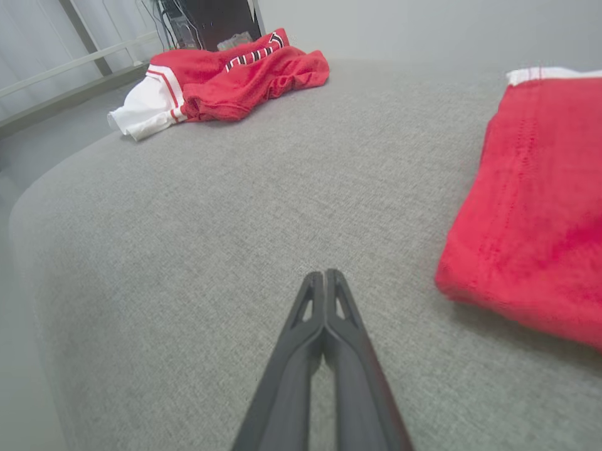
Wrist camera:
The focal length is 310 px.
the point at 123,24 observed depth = 2442mm
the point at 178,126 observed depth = 362mm
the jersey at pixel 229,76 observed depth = 336mm
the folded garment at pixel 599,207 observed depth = 93mm
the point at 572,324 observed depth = 78mm
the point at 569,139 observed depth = 119mm
